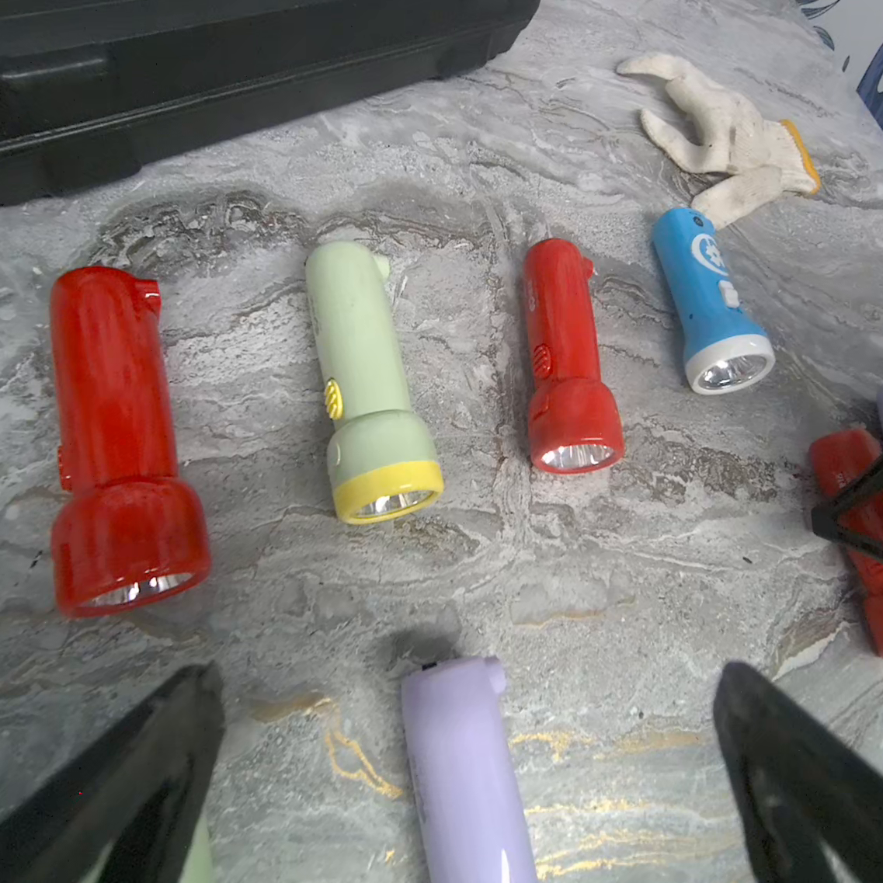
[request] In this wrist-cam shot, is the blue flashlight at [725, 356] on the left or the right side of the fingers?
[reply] Right
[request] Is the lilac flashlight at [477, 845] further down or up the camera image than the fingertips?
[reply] Down
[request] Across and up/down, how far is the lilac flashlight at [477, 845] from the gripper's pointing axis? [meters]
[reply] Right 0.003 m and down 0.122 m
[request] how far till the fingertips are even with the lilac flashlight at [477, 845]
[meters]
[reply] Roughly 0.034 m
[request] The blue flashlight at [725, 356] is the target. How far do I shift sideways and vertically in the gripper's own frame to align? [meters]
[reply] Right 0.144 m and down 0.023 m
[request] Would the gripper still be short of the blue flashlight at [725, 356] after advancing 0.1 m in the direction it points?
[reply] Yes
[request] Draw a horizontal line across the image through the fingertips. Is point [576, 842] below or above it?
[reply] Below
